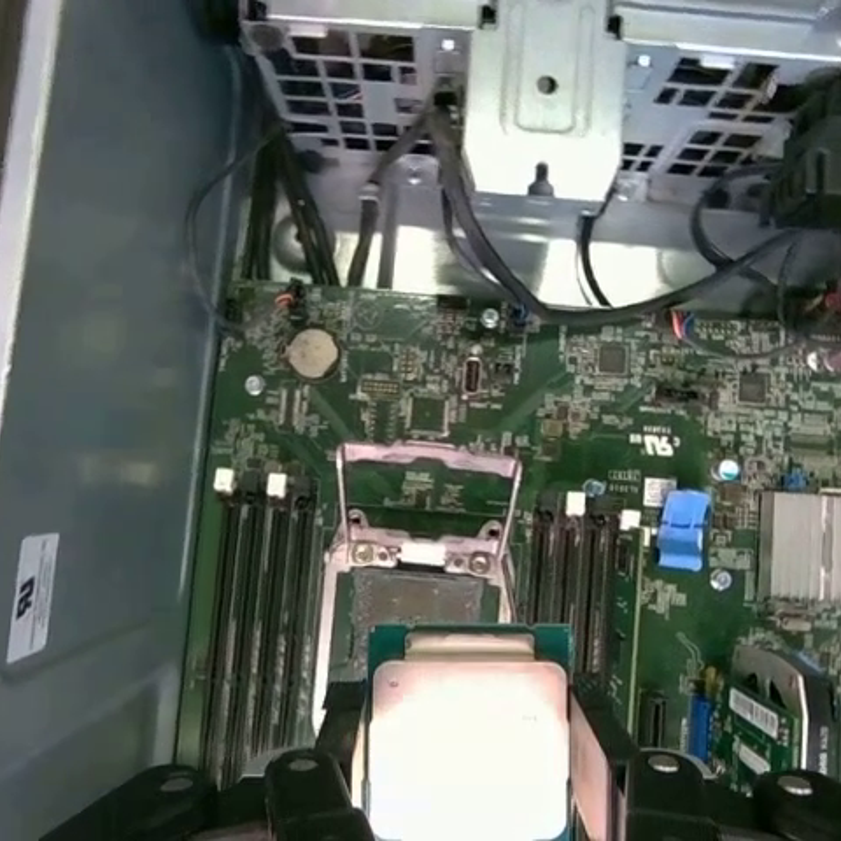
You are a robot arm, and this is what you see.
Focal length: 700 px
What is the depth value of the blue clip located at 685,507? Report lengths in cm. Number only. 27.5
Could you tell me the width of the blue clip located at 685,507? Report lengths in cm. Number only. 1.7
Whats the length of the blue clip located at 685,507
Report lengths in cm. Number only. 3.0
